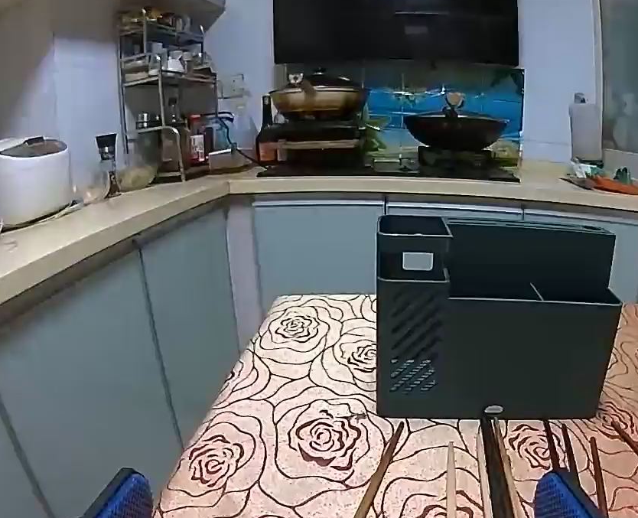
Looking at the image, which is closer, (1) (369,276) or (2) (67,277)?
(2) (67,277)

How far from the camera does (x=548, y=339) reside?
0.347 m

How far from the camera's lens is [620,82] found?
126.7 centimetres

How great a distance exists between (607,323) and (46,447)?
0.749m

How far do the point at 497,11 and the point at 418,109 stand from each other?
47.7 cm

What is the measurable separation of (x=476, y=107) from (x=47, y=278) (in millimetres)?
1496

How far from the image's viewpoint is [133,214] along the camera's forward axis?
0.879 m

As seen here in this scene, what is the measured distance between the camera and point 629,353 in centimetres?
47.0

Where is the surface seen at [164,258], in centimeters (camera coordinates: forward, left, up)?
(99.8, 33.8, 0.9)

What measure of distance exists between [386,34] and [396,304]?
140.1cm

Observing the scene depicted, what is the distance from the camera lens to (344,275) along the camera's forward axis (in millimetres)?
1304

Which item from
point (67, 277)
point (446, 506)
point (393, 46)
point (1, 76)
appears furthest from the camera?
point (393, 46)

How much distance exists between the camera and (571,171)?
1.509 meters

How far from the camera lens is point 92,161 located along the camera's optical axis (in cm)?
124.9

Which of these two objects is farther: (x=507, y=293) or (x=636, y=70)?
(x=636, y=70)

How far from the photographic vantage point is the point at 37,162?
0.929 metres

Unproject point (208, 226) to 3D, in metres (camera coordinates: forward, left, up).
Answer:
(1.216, 0.288, 0.089)

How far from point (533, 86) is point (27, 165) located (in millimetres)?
1606

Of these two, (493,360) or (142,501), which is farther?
(493,360)

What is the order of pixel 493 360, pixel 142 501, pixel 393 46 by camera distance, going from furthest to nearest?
pixel 393 46, pixel 493 360, pixel 142 501

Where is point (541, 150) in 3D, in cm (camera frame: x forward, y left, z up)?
(159.2, -81.5, 43.3)

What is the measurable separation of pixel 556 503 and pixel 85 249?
77.1cm

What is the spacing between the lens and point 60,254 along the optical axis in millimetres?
658
